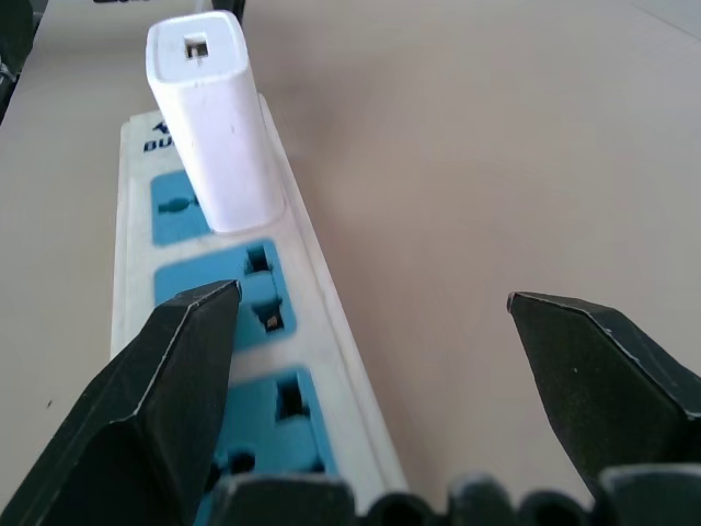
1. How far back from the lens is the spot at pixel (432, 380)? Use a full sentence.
As far as I can tell, the spot at pixel (432, 380) is 12.1cm from the camera.
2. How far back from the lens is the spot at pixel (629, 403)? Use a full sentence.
As far as I can tell, the spot at pixel (629, 403) is 6.5cm from the camera.
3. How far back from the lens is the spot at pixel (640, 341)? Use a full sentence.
As far as I can tell, the spot at pixel (640, 341) is 6.8cm from the camera.
